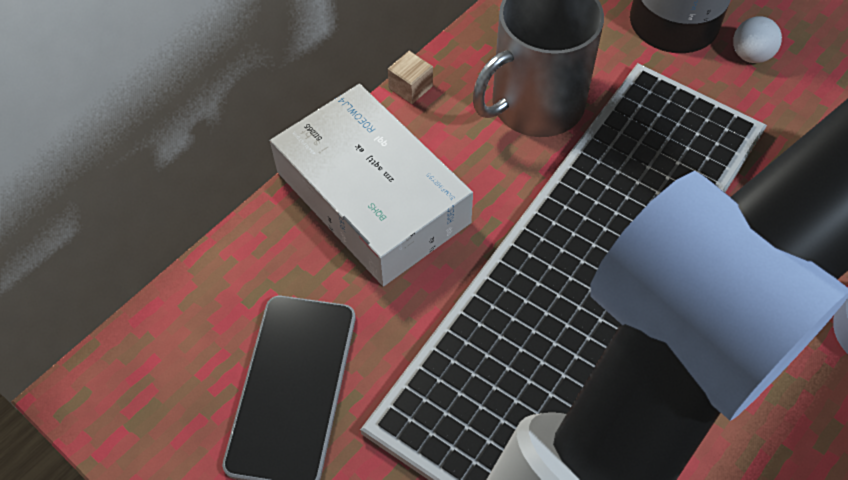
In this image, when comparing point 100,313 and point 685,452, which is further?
point 100,313

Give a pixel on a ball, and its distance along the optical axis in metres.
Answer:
(757, 39), 0.864 metres

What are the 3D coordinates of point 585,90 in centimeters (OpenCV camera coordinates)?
(14.1, -13.1, 82.6)

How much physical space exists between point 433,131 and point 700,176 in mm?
575

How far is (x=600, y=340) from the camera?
2.396 ft

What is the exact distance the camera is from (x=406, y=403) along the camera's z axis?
705mm

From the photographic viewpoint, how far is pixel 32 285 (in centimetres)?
118.4

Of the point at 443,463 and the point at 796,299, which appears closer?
the point at 796,299

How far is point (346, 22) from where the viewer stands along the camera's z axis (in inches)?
54.73

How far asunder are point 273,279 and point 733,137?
0.419 metres

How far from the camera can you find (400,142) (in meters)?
0.792

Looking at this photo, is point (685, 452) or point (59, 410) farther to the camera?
point (59, 410)

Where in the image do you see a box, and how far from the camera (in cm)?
[372, 183], 77.1 cm

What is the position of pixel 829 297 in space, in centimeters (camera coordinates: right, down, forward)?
(11.5, 1.6, 26.7)

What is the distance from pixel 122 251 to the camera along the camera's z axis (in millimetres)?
1289

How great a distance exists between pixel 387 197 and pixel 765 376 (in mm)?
520

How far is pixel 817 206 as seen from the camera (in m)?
0.278

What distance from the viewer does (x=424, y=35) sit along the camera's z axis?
159.7cm

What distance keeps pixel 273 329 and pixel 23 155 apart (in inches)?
18.50
